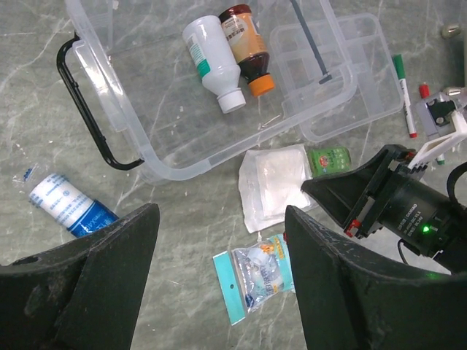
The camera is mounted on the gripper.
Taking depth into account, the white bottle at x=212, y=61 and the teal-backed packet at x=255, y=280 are 10 inches apart.
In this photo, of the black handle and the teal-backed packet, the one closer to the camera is the black handle.
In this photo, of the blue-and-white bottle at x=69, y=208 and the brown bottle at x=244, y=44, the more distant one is the brown bottle.
